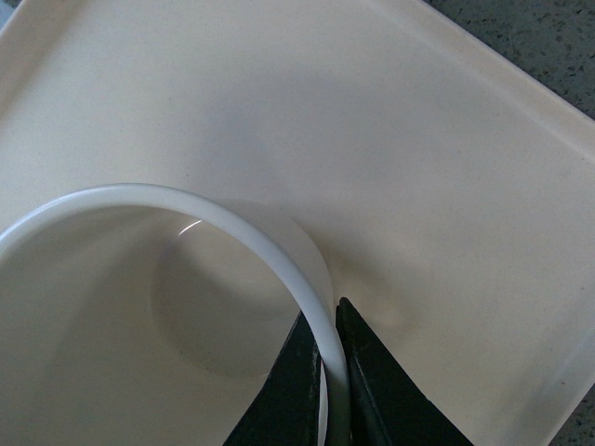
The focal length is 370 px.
### Pixel (376,81) closer than 20 cm to the lens?
A: Yes
B: No
A

### Give the 3D distance separating pixel (502,294) and pixel (117,115).
A: 20 cm
B: 10 cm
C: 40 cm
D: 81 cm
A

### Report the point-to-point distance between pixel (400,393) and pixel (510,282).
A: 13 cm
B: 112 cm
C: 27 cm
D: 55 cm
A

### What's the distance to pixel (502,294) from the camera position?
A: 8 cm
B: 72 cm
C: 17 cm
D: 35 cm
C

### Depth to pixel (547,327), please.
A: 17 cm
B: 9 cm
A

